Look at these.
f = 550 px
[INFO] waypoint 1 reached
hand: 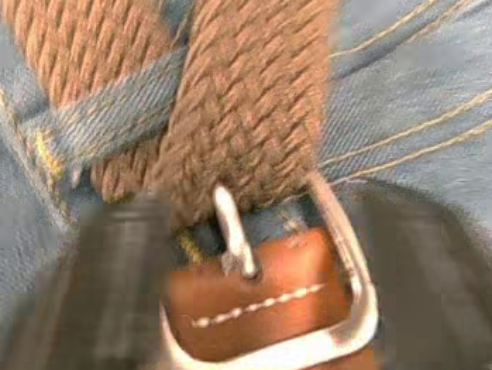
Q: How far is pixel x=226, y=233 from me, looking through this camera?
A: 9.9 centimeters
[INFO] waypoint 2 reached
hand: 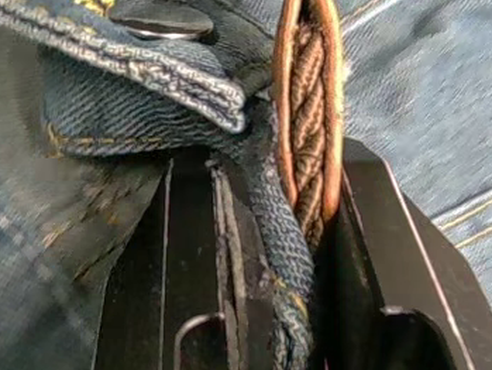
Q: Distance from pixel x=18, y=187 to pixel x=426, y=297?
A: 7.3 centimeters
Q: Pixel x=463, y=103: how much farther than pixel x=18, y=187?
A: 6.2 centimeters
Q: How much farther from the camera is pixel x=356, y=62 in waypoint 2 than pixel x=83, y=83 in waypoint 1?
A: 3.2 centimeters
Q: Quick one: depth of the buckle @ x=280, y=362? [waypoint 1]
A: 9.4 centimeters
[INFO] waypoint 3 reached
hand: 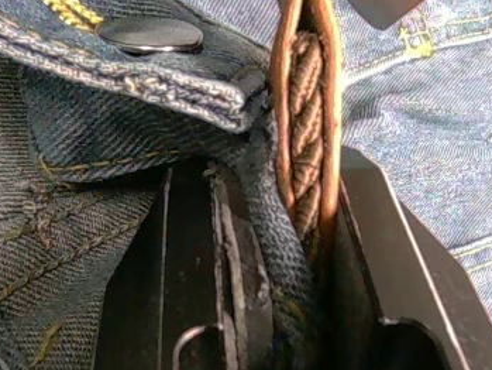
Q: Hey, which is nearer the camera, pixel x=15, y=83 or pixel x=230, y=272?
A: Pixel x=230, y=272
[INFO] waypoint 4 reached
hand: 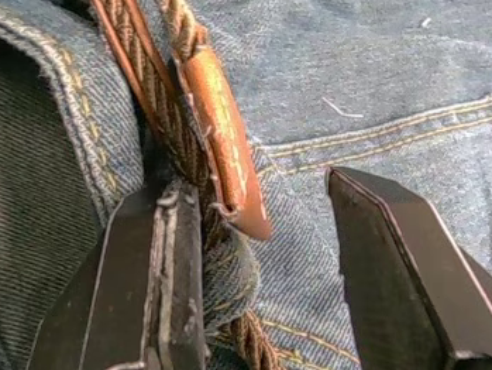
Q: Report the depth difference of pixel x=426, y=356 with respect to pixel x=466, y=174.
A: -16.9 centimeters
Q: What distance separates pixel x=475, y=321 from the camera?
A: 6.4 centimeters
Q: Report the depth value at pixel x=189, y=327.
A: 6.5 centimeters
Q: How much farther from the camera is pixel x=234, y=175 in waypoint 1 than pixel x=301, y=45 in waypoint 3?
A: 3.2 centimeters
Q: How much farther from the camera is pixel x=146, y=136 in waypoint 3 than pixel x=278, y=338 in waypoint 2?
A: 2.3 centimeters
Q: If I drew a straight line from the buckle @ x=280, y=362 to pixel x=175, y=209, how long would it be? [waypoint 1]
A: 3.2 centimeters
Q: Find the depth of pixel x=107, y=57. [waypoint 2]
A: 7.9 centimeters
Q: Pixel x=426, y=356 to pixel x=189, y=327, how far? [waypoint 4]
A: 2.8 centimeters
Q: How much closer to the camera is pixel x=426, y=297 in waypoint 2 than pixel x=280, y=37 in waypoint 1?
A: 3.7 centimeters
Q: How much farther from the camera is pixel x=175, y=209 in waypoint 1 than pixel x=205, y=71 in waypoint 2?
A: 2.2 centimeters
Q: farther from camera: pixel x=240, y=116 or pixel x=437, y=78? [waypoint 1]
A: Pixel x=437, y=78
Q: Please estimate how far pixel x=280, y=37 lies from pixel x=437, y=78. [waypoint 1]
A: 5.6 centimeters
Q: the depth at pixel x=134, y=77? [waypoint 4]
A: 8.9 centimeters
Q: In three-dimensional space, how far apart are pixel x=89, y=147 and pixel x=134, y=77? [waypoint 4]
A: 1.4 centimeters
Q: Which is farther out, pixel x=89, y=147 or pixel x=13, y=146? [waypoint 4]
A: Pixel x=13, y=146
